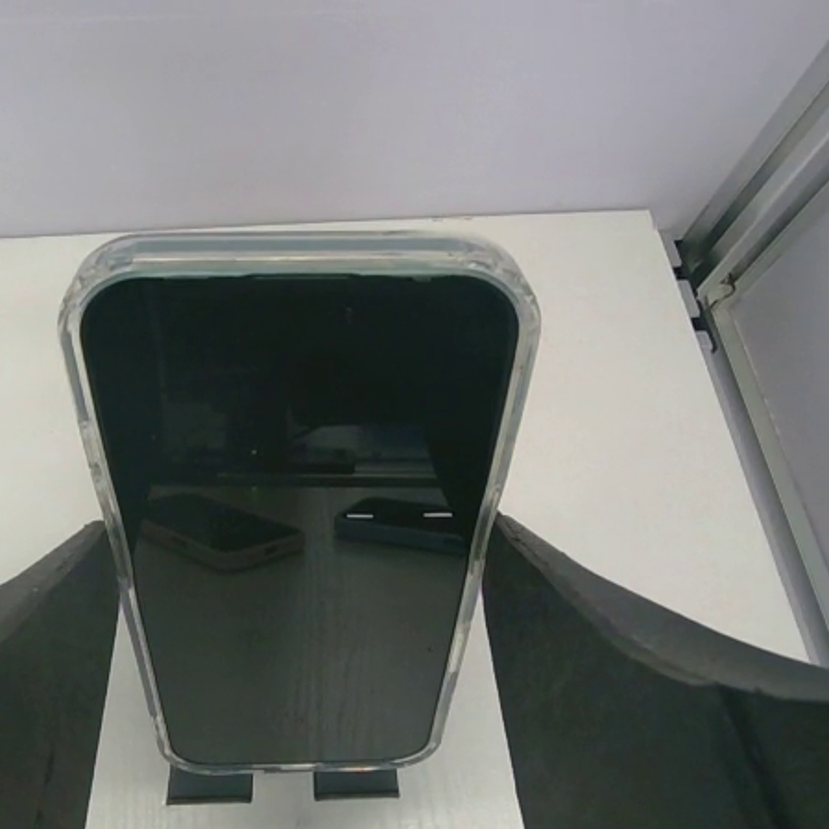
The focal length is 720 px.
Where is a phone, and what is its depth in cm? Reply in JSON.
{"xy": [224, 536], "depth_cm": 13.6}
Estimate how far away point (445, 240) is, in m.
0.107
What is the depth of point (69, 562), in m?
0.120
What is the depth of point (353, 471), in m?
0.127
